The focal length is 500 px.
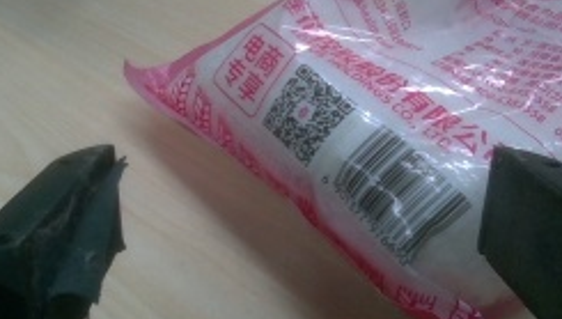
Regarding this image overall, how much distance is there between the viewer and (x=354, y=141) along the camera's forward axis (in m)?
0.133

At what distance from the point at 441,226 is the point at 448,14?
0.076 meters

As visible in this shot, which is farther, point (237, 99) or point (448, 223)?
point (237, 99)

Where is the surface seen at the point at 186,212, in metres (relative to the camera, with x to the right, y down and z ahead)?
(-0.033, 0.018, 0.172)

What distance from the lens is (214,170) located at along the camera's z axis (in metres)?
0.182

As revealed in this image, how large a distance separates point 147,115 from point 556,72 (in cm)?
14.2

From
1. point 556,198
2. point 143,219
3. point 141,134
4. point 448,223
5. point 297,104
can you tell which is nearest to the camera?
point 556,198

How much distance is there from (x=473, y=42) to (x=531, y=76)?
2.3 cm

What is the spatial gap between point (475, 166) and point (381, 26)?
59 mm

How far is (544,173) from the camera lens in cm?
8.3

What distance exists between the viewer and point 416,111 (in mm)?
131

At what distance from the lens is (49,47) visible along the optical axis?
8.77 inches

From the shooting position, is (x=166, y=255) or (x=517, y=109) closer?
(x=517, y=109)

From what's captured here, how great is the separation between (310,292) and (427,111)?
65 mm

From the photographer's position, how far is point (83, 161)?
86 millimetres

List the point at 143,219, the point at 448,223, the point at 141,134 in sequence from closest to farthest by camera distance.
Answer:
the point at 448,223 < the point at 143,219 < the point at 141,134

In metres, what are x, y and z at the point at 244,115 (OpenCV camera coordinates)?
(-0.011, -0.013, 0.151)

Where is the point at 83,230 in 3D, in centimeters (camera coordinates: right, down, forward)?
(-3.2, 1.1, 7.9)

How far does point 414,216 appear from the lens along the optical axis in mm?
123

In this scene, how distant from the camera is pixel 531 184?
0.084 m

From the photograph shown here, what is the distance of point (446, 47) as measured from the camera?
0.500 ft

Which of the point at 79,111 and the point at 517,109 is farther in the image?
the point at 79,111

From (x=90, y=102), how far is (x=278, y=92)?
0.096m
